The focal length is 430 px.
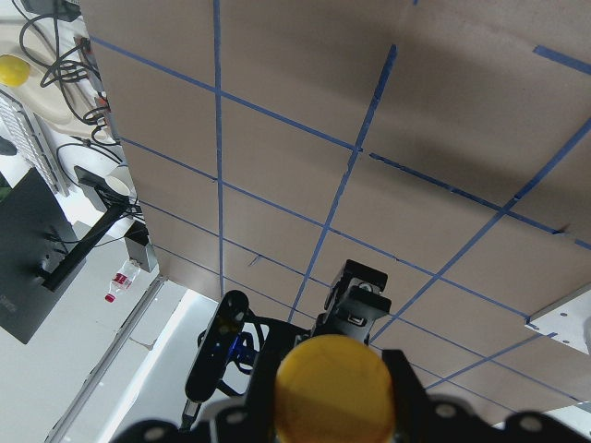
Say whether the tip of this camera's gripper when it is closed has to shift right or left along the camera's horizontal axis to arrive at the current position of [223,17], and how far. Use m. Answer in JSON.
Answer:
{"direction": "left", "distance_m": 0.109}

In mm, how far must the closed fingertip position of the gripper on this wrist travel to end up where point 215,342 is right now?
191

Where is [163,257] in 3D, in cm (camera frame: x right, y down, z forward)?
(-42.6, 11.6, 137.0)

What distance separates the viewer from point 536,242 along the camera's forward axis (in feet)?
2.186

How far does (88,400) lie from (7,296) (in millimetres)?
475

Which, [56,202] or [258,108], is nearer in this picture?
[258,108]

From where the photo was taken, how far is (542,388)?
1.036 meters

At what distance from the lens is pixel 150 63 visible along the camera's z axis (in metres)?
0.695

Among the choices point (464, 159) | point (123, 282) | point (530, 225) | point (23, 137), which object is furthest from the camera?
point (123, 282)

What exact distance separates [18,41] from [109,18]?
1.145 feet

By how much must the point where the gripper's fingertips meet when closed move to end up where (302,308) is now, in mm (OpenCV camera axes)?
(3, 194, 1079)

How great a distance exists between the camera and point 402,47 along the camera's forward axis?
0.506 m

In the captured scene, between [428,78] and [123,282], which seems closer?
[428,78]

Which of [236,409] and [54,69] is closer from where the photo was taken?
[236,409]

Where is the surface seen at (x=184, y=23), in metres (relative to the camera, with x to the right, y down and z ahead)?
(-0.159, -0.279, 0.605)

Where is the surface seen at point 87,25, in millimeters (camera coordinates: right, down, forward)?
(-335, -313, 682)

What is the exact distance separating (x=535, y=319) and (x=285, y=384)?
32.60 inches

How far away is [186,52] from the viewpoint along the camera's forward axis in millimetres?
645

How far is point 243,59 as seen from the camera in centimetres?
61.3

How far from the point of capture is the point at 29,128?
114.8cm

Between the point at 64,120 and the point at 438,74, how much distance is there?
88.2 cm

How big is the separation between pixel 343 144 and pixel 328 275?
433 mm

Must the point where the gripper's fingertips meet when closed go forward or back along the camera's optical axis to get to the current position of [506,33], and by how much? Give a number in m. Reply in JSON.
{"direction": "forward", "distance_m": 0.288}

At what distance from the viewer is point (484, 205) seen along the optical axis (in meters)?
0.649

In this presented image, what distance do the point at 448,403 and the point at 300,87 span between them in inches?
21.82

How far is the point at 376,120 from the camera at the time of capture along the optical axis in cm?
60.6

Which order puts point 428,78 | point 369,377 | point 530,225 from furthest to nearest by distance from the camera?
point 530,225
point 428,78
point 369,377
